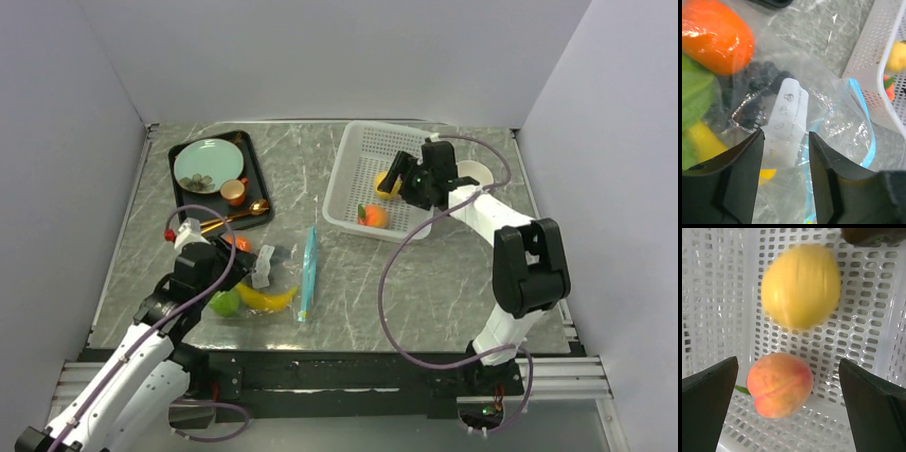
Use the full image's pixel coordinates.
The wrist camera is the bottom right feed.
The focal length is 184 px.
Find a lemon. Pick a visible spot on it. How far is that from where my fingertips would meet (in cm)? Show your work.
Where the fingertips would meet: at (786, 361), depth ≈ 14.9 cm
Lemon: at (801, 286), depth ≈ 15.4 cm
Forward = object depth − fingertip depth = 15.4 − 14.9 = 0.5 cm
Right of the fingertips ≈ 1.2 cm
Down from the fingertips ≈ -6.2 cm
Total distance = √(forward² + right² + down²) = √(0.5² + 1.2² + (-6.2)²) = 6.3 cm
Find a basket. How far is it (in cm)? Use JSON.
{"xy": [700, 284], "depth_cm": 21.8}
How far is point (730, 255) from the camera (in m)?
0.228
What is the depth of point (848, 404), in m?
0.123
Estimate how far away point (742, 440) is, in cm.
20.3
